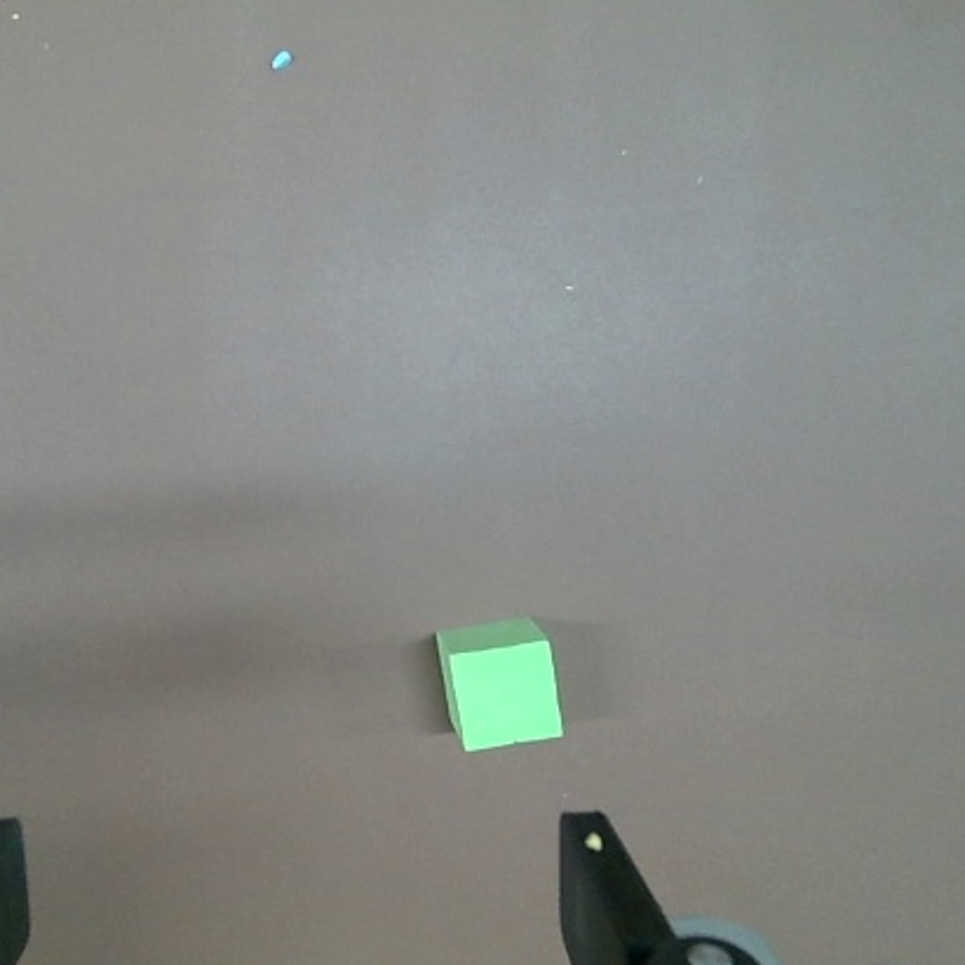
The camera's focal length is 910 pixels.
[request] If the hand keeps moving straight where it points, how far until the fingertips are level with the green cube? Round it.
[reply] approx. 36 centimetres
[request] In which lateral direction, left or right, does the green cube sit relative to the gripper?
[reply] right
